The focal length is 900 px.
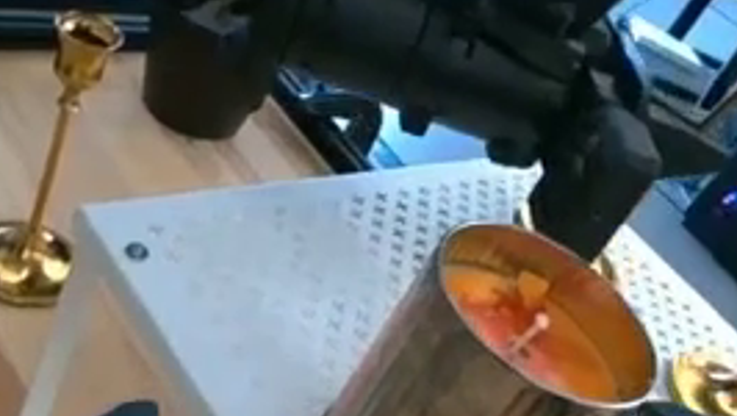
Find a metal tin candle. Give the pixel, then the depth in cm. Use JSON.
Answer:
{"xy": [494, 406], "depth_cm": 24.3}

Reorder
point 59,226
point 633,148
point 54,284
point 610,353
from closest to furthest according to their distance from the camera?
point 610,353 → point 633,148 → point 54,284 → point 59,226

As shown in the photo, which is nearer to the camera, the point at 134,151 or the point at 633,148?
the point at 633,148

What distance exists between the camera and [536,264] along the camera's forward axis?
0.30 meters

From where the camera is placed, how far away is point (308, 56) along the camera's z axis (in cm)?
35.2

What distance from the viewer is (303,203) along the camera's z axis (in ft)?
1.35

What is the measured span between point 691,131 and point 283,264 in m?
0.18

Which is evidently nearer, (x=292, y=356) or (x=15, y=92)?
(x=292, y=356)

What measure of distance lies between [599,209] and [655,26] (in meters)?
4.13

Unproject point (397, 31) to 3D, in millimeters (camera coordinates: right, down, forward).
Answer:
(11, -66, 349)

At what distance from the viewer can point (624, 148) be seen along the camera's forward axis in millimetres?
316

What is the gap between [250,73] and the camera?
66.0cm

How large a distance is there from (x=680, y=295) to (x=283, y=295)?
0.825ft

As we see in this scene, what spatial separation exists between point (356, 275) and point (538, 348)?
0.12m

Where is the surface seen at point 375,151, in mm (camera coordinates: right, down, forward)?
(5, -49, 797)

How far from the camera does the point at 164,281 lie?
334 mm

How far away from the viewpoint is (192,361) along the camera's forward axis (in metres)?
0.31

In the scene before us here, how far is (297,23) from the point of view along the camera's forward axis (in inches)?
13.47
